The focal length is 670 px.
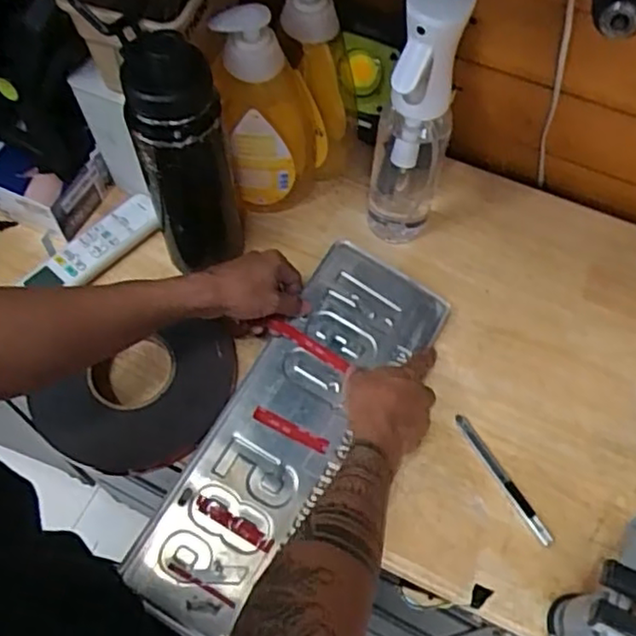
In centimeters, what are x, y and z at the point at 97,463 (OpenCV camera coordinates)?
(-19.8, 13.1, 60.0)

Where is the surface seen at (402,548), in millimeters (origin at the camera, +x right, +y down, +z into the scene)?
(73, 199, 578)

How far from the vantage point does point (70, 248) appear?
690 mm

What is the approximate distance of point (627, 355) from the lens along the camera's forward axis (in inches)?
26.50

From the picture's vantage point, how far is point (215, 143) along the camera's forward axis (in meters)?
0.55

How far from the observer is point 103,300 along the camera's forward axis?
1.697 ft

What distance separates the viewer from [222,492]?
1.928ft

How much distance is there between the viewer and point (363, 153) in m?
0.77

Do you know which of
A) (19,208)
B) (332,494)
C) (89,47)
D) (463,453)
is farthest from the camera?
(19,208)

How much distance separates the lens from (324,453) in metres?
0.61

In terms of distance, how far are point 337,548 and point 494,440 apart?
268 millimetres

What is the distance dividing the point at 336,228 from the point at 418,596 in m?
0.38

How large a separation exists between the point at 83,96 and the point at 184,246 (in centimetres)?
16.4

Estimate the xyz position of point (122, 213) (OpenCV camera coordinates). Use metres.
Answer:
(-0.208, -0.111, 0.710)

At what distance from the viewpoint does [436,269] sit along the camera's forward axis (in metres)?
0.71

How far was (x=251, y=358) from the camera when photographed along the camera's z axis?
66.6 cm

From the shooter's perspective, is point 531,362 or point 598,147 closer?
point 531,362

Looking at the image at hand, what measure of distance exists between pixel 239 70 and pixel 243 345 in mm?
258

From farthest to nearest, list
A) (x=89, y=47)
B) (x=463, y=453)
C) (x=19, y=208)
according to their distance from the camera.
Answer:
(x=19, y=208) > (x=463, y=453) > (x=89, y=47)

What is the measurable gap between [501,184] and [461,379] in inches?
9.92

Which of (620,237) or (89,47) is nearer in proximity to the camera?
(89,47)

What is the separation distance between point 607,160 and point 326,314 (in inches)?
14.82

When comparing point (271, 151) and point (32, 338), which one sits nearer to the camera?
point (32, 338)
